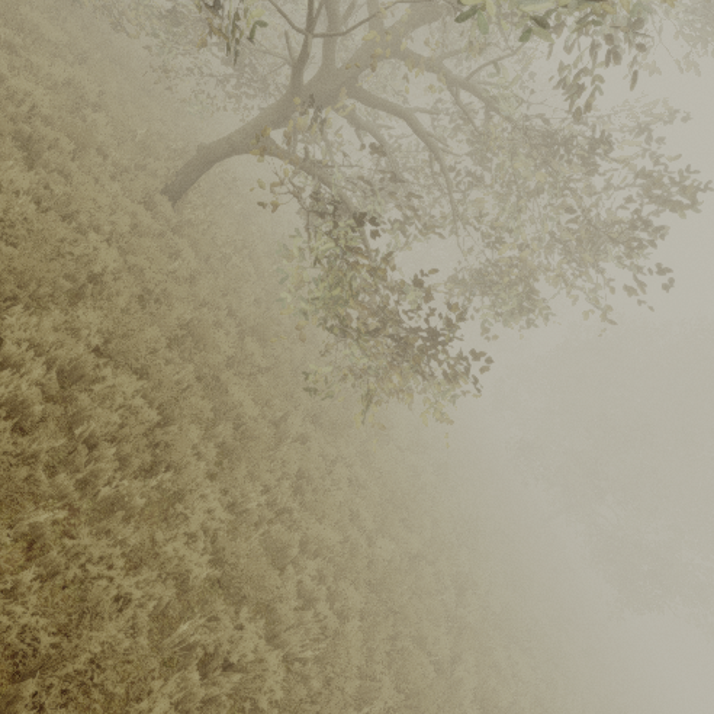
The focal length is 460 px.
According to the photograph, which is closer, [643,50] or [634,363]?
[643,50]

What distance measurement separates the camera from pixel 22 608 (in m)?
3.19

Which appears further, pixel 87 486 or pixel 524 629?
pixel 524 629

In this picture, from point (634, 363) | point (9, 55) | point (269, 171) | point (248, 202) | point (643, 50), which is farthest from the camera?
point (634, 363)

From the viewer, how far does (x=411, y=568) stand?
10531 millimetres

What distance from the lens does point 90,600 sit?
3.94 meters

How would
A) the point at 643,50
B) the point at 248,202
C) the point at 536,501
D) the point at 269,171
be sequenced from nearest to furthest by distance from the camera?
1. the point at 643,50
2. the point at 248,202
3. the point at 269,171
4. the point at 536,501

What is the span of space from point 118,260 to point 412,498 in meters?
9.29

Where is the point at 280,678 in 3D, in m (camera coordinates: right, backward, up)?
(-0.80, -4.94, -3.20)

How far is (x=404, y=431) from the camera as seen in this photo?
14.2m

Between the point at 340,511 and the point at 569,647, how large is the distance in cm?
1613

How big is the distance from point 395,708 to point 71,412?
6039 millimetres

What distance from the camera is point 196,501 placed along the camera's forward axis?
5568 mm

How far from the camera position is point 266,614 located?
6013 millimetres

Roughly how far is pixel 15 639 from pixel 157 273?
17.4ft

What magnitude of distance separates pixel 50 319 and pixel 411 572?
8.81m

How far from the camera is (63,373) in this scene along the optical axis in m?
4.92

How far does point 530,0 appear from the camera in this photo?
3059 mm

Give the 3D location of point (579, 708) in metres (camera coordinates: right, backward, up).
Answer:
(6.36, -14.95, -10.10)

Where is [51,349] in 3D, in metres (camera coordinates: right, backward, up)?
(-3.22, -4.67, 0.09)

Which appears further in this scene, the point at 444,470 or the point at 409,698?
the point at 444,470

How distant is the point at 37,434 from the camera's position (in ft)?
13.6
